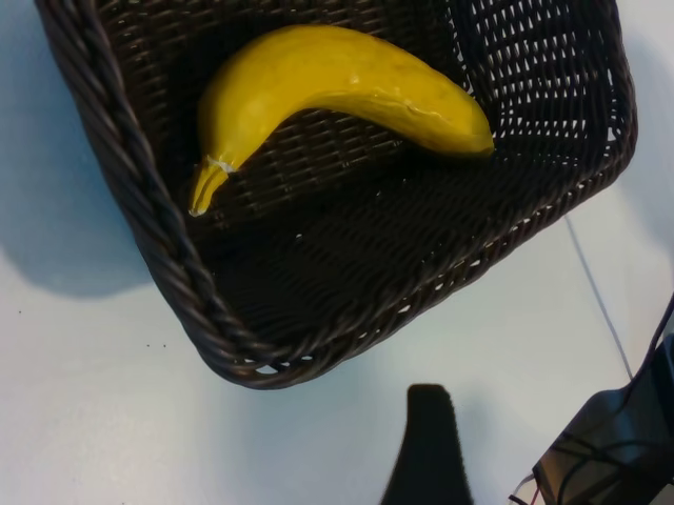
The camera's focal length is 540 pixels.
What's the depth of the spot at pixel (77, 100) in this frame? Use centimetres.
Answer:
about 13.5 centimetres
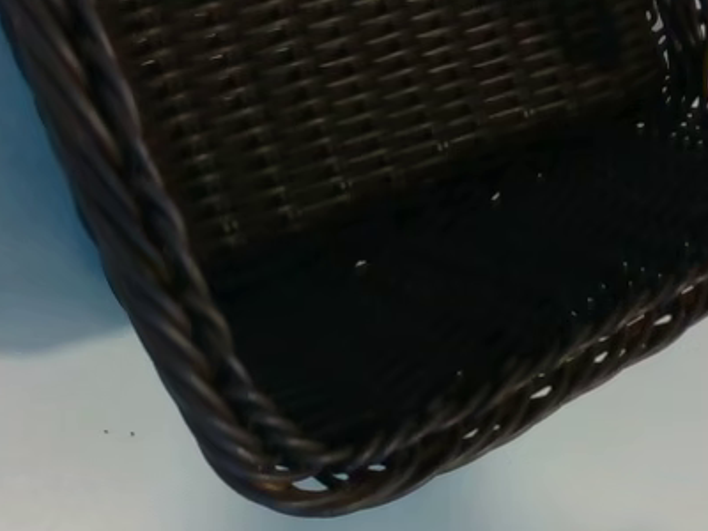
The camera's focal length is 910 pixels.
What's the depth of the spot at pixel (285, 32) in this frame? Use centimetres.
Answer:
about 20.8 centimetres
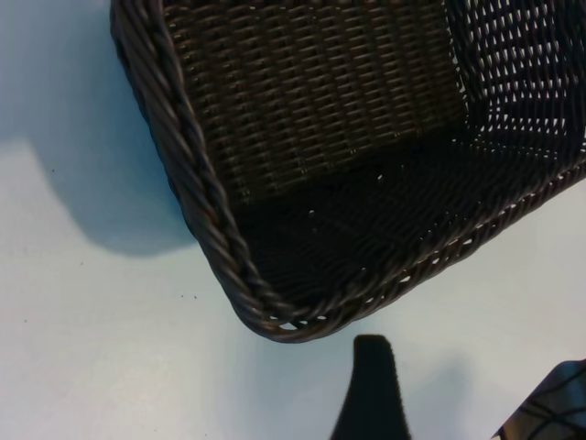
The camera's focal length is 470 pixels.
What's the depth of the spot at pixel (148, 371) in this frame? Use centimetres.
Answer:
about 19.5 centimetres
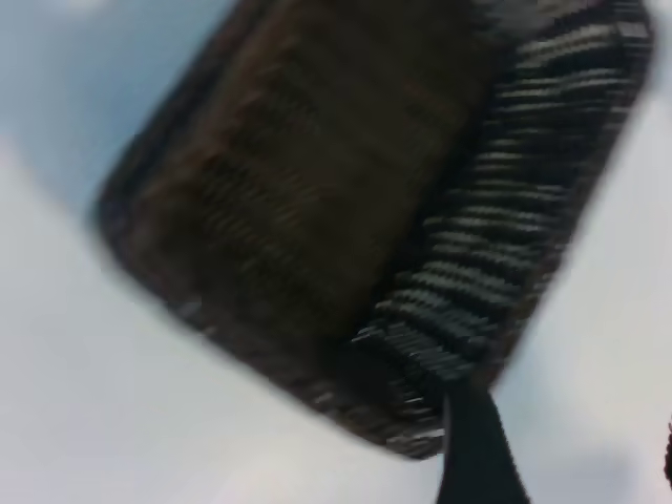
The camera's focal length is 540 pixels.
What's the depth of the spot at pixel (291, 480) in this frame? Use centimetres.
Answer:
about 27.2 centimetres
